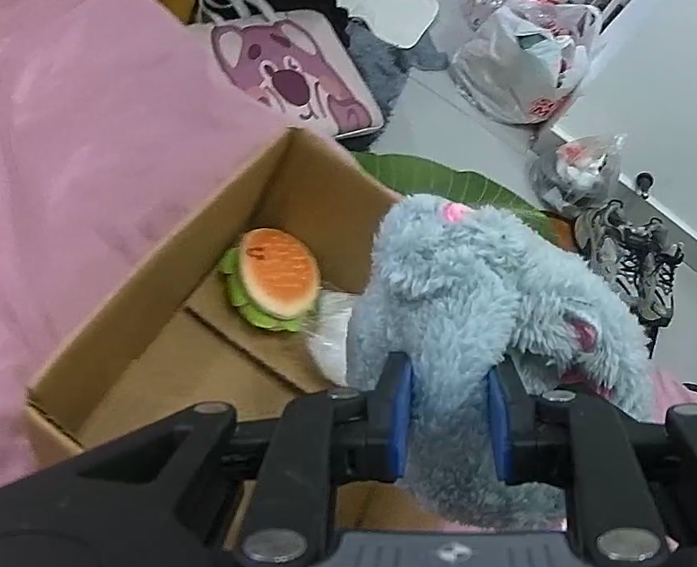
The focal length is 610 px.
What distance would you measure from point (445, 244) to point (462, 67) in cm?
128.1

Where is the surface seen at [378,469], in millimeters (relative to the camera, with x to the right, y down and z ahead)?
(4, 32, 102)

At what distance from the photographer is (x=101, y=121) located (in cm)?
36.6

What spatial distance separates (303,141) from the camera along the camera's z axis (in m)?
0.312

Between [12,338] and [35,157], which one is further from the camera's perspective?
[35,157]

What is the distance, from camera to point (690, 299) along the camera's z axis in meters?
1.323

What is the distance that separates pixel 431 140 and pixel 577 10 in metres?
0.490

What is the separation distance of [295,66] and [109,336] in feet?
2.827

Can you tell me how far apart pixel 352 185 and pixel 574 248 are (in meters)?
1.020

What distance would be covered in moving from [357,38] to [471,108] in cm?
30.9

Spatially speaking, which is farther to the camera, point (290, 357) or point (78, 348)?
point (290, 357)

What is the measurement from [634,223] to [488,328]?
1212mm

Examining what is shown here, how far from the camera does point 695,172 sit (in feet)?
4.062

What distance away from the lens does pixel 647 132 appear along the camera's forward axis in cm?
123.2

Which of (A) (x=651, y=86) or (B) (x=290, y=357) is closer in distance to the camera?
(B) (x=290, y=357)

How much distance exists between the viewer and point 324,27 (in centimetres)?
110.3

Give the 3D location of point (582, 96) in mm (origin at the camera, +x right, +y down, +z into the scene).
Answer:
(524, -422, 1246)

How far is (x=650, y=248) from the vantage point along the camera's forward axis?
115.8 cm

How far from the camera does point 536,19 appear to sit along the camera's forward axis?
122.8 centimetres

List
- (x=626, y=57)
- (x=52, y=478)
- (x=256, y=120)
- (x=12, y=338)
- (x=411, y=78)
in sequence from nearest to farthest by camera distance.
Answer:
1. (x=52, y=478)
2. (x=12, y=338)
3. (x=256, y=120)
4. (x=626, y=57)
5. (x=411, y=78)

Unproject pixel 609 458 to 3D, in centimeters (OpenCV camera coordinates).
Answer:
(3.6, 2.6, 7.7)

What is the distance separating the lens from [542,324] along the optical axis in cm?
14.7

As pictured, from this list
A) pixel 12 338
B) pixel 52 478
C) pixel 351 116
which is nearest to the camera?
pixel 52 478
